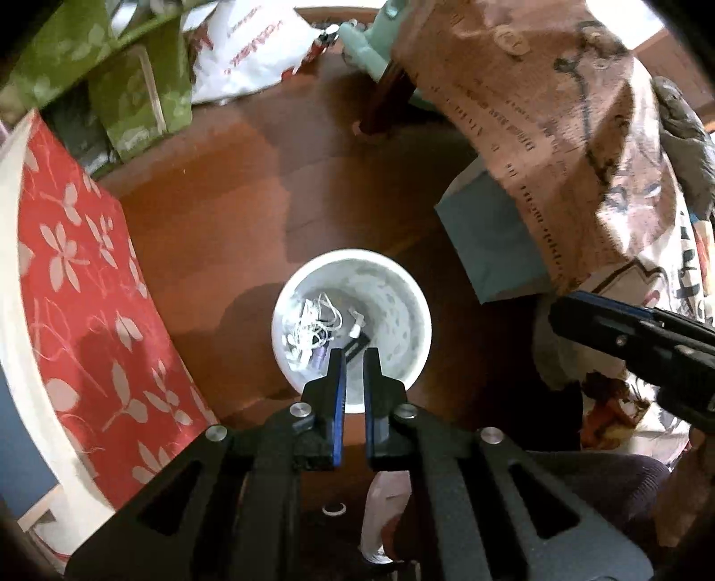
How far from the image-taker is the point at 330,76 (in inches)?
22.48

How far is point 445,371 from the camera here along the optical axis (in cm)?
52.5

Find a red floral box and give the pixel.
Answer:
(76,313)

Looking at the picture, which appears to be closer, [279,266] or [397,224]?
[279,266]

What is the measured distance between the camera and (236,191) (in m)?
0.46

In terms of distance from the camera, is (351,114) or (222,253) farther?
(351,114)

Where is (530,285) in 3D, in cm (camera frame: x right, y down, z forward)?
(31.5, -0.6, 43.2)

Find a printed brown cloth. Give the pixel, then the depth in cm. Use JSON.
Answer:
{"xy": [559, 112], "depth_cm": 15.8}

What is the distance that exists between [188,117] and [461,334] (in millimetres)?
772

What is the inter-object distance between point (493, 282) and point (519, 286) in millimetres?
64

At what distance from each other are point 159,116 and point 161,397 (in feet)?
1.70

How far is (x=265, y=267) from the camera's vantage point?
461mm

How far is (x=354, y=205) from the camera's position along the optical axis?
0.53 meters

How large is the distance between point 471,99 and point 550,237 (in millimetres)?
190

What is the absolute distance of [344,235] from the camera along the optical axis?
510mm

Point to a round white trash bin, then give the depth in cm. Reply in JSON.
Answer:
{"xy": [416, 313], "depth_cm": 33.6}

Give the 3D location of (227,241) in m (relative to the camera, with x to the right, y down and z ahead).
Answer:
(-0.235, -0.085, 0.447)

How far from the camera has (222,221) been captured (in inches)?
17.68

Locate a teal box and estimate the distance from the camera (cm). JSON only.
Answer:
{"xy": [492, 246], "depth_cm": 47.5}

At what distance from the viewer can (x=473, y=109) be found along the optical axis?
0.26 m

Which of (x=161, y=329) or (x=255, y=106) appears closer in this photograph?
(x=161, y=329)
